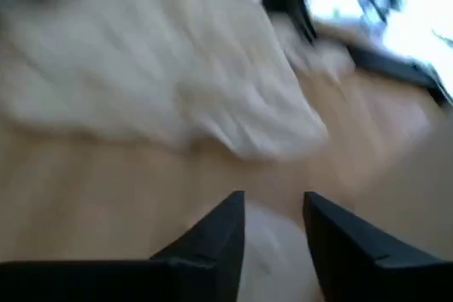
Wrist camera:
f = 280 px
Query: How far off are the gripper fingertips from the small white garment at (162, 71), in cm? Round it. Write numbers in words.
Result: Twenty-two centimetres.
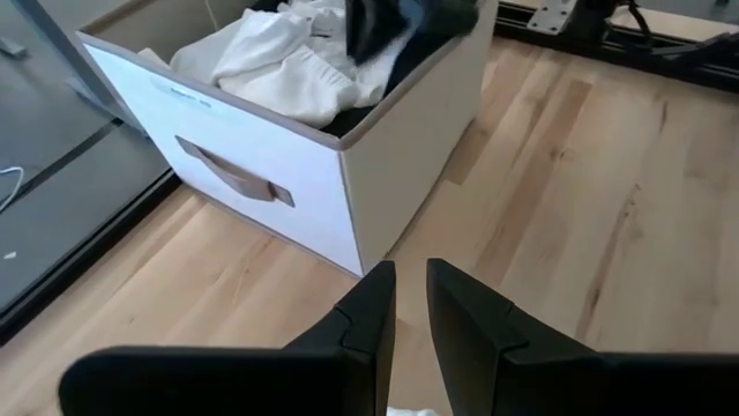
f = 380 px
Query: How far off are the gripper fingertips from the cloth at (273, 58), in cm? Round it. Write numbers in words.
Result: Thirty centimetres.
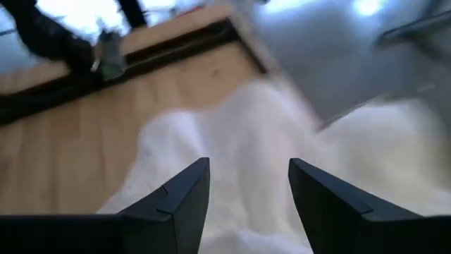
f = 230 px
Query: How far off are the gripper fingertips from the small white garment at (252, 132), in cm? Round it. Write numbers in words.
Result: Thirty-two centimetres.
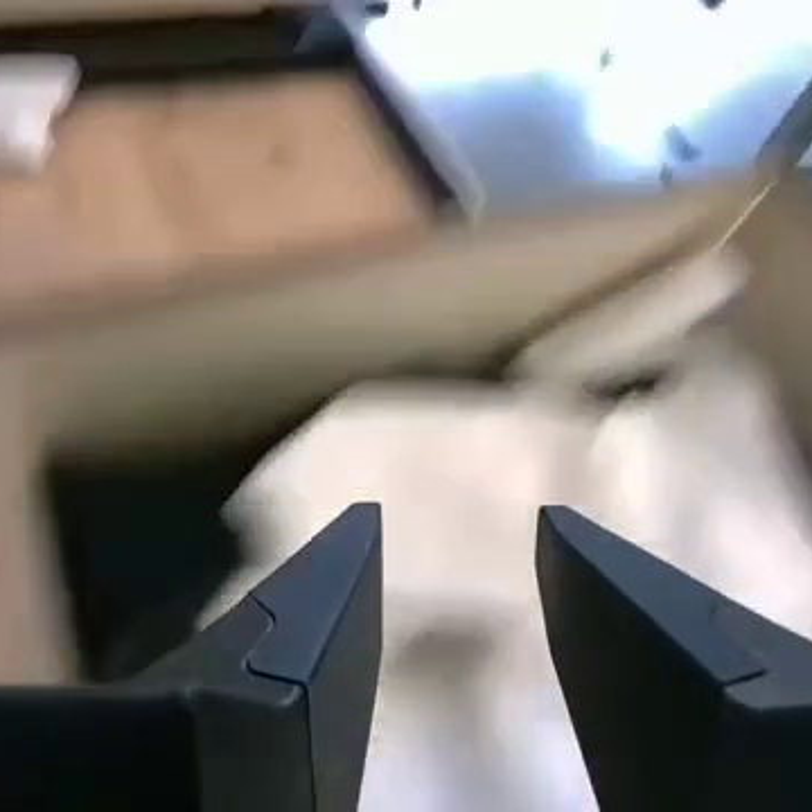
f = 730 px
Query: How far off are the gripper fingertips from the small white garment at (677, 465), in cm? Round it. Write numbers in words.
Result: Fourteen centimetres.
